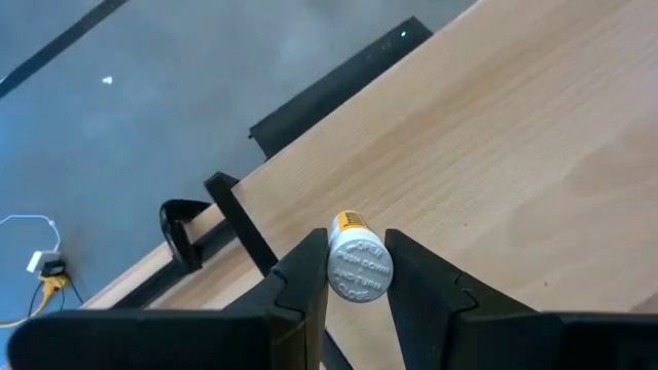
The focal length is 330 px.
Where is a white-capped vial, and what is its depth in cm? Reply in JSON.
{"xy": [360, 266], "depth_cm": 8.9}
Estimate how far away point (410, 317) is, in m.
0.080
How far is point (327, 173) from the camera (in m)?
0.211
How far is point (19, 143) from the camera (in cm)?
133.8
